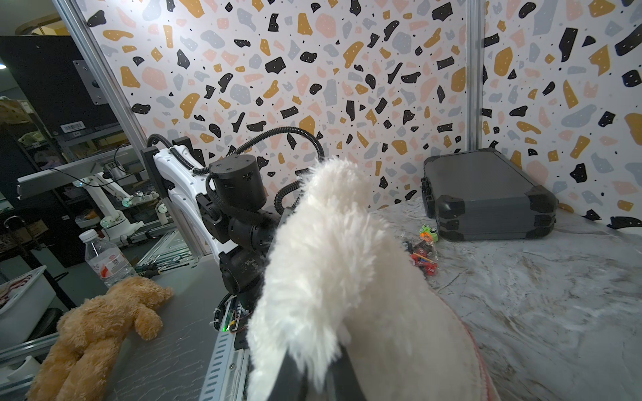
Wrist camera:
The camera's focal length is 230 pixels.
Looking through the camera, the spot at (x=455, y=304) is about 41.1 cm away.
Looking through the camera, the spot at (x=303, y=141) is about 74.2 cm away.
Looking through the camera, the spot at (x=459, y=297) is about 41.9 cm away.
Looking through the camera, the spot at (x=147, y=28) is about 60.3 cm away.
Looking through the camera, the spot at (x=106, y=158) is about 81.6 cm away.
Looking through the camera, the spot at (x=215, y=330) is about 49.5 cm away.
